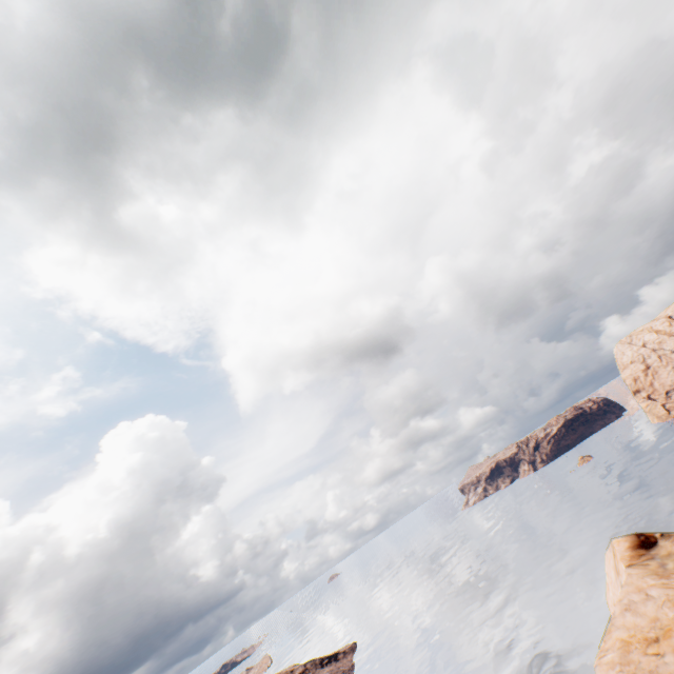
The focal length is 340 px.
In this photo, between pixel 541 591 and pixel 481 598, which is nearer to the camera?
pixel 541 591

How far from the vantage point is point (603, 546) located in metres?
64.1

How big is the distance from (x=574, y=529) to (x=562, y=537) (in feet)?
11.2

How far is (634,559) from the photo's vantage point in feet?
50.2

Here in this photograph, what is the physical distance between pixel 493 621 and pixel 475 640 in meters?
5.03

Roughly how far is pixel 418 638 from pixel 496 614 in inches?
903

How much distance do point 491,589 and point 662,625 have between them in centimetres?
8540

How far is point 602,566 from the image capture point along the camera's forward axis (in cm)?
5825

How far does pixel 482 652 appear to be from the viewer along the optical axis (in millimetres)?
57156

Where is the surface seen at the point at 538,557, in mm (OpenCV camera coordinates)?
(46229, 50575, 77250)

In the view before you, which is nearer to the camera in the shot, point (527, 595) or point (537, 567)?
point (527, 595)

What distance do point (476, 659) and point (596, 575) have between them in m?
24.7

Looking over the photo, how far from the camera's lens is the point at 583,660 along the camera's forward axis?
138 ft

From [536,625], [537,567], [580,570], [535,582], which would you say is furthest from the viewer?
[537,567]

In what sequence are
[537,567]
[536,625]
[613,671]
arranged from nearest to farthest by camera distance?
[613,671]
[536,625]
[537,567]

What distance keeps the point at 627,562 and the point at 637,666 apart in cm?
546

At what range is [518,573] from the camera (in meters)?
76.3

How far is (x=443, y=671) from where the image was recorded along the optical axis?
195 ft

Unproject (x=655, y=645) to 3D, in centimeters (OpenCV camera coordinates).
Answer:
(1051, 1016, 1112)

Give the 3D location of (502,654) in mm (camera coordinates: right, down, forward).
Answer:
(26255, 50260, 53344)

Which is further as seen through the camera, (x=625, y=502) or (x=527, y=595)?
(x=625, y=502)

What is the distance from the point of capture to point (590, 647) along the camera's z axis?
43562 millimetres

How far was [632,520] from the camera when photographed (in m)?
66.1
